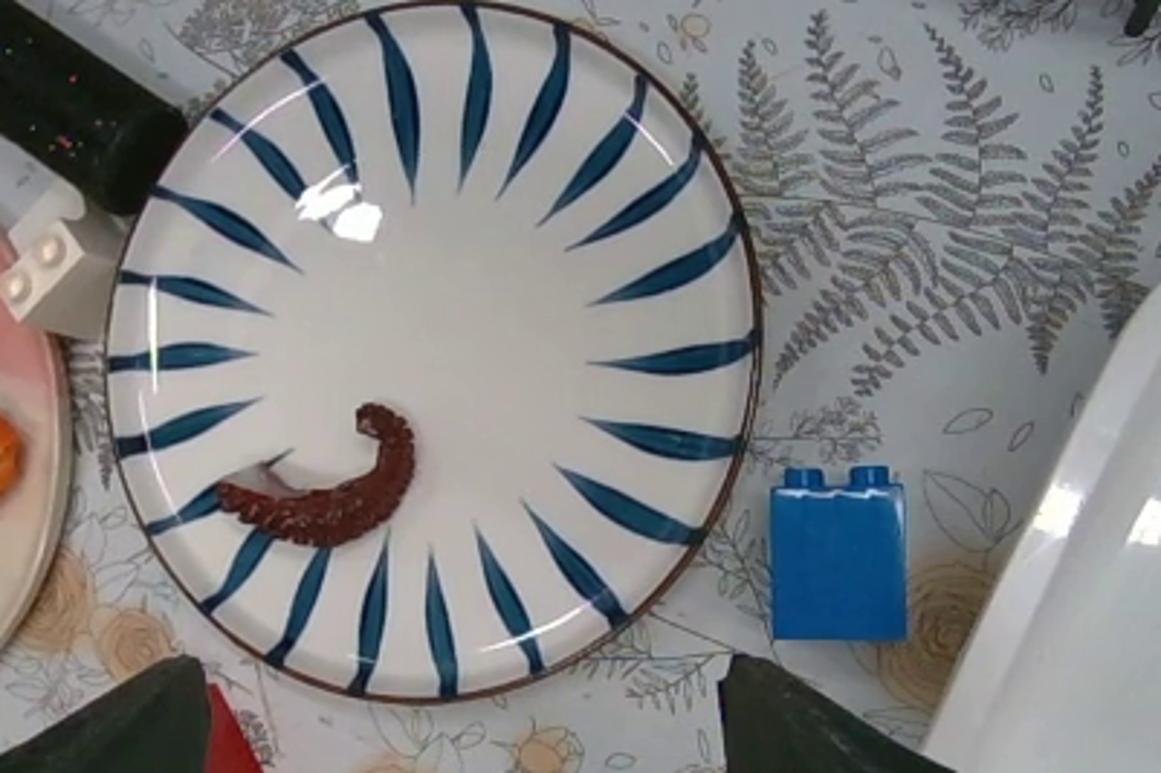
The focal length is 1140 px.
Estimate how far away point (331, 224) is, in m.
0.348
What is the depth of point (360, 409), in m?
0.334
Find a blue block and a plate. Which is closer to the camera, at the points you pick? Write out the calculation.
Blue block: pixel (835, 537), depth ≈ 27.7 cm
Plate: pixel (450, 218), depth ≈ 33.6 cm
Comparison: 27.7 < 33.6
Answer: blue block
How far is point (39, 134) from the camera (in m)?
0.354
